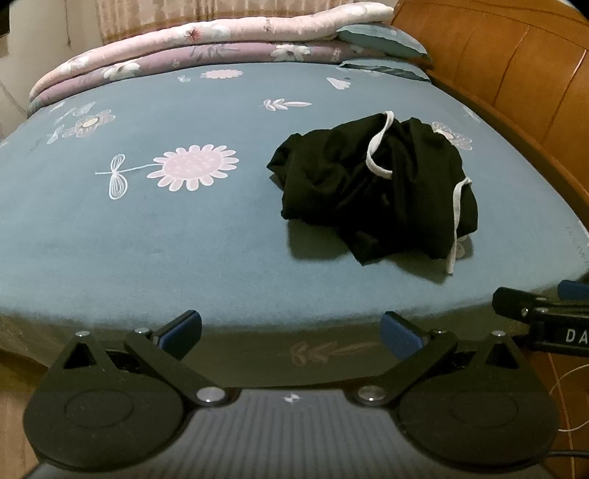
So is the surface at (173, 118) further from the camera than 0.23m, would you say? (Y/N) Y.
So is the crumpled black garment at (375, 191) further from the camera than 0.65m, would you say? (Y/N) N.
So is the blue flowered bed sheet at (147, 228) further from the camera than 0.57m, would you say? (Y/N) N.
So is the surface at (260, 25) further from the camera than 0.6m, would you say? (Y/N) Y.
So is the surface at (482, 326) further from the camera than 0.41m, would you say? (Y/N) N.
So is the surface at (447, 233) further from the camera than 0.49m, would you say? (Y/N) N.
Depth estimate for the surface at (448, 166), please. About 0.261m.
